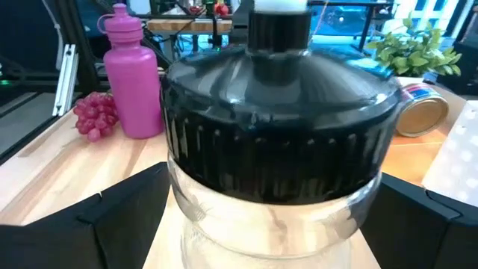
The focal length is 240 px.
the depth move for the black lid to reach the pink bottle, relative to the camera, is farther
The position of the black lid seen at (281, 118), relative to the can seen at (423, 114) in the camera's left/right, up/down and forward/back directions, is 29.0 centimeters left, 2.5 centimeters down and 33.4 centimeters back.
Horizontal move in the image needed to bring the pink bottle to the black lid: right.
